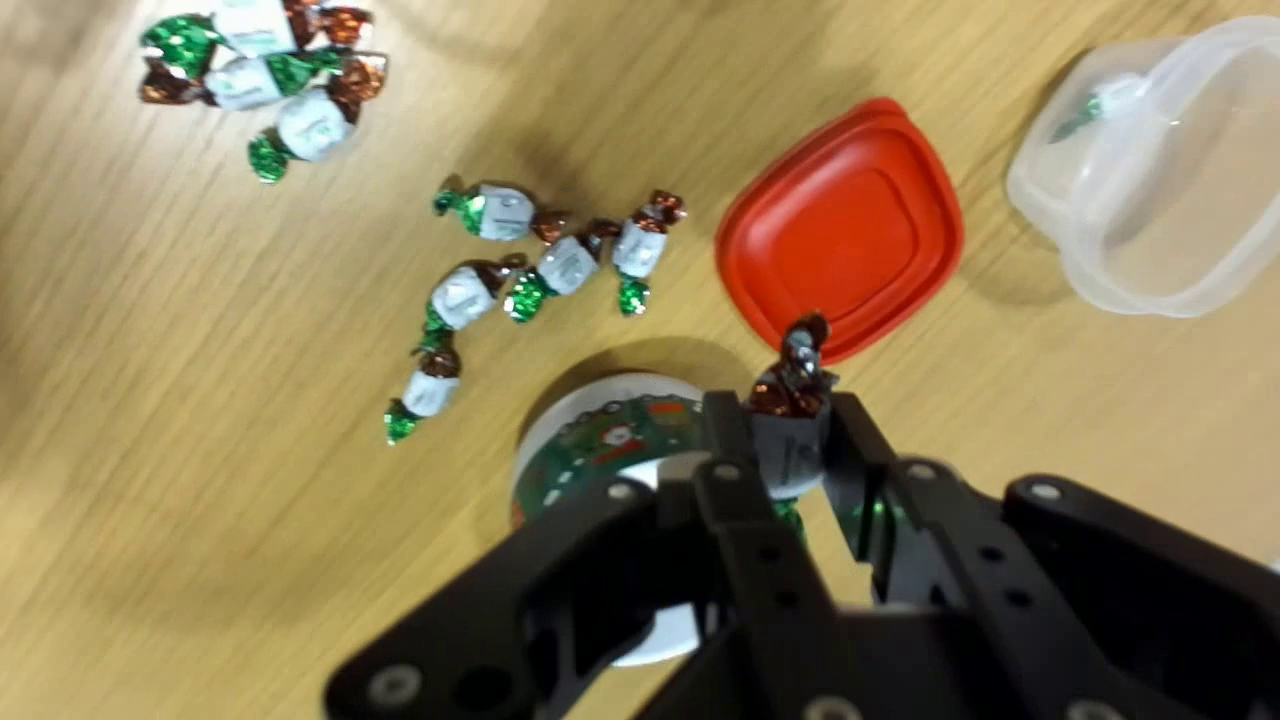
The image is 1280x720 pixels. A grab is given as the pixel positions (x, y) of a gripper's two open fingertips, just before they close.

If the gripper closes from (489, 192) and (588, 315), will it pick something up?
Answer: No

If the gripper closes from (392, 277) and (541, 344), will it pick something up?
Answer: Yes

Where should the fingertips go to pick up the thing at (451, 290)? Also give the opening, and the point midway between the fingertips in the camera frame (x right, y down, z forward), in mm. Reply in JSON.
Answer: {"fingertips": [[436, 244], [572, 309]], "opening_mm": 66, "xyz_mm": [-59, -36, 313]}

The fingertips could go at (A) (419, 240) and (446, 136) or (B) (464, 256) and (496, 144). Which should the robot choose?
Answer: B

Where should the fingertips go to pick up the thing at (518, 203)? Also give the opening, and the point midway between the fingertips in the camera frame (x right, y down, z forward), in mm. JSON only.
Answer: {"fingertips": [[469, 252], [497, 151]], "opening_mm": 43, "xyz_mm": [-65, -64, 293]}

